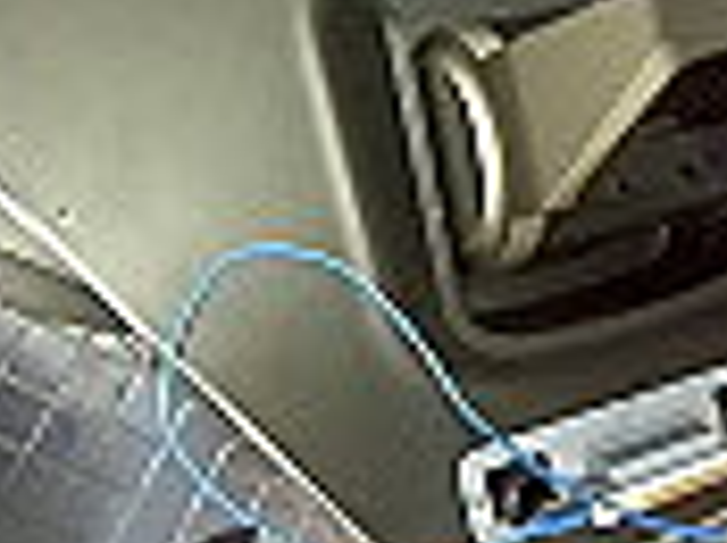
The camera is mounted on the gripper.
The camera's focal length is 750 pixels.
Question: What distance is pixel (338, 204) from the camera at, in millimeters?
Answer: 400 millimeters

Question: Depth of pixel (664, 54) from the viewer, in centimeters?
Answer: 25.3 centimeters

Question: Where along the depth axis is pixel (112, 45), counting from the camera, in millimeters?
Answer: 379 millimeters

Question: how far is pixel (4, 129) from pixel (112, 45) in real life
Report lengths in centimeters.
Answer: 6.8 centimeters

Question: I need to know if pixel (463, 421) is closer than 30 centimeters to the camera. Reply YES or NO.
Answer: NO

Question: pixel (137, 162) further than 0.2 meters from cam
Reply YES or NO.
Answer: YES

